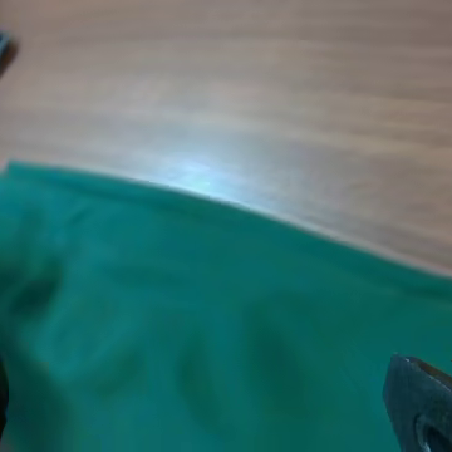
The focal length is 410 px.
I want to know the distance between the gripper fingertips and the green fabric at (197,330).
1) 58.3 cm 2) 9.4 cm 3) 31.8 cm 4) 17.3 cm
=> 4
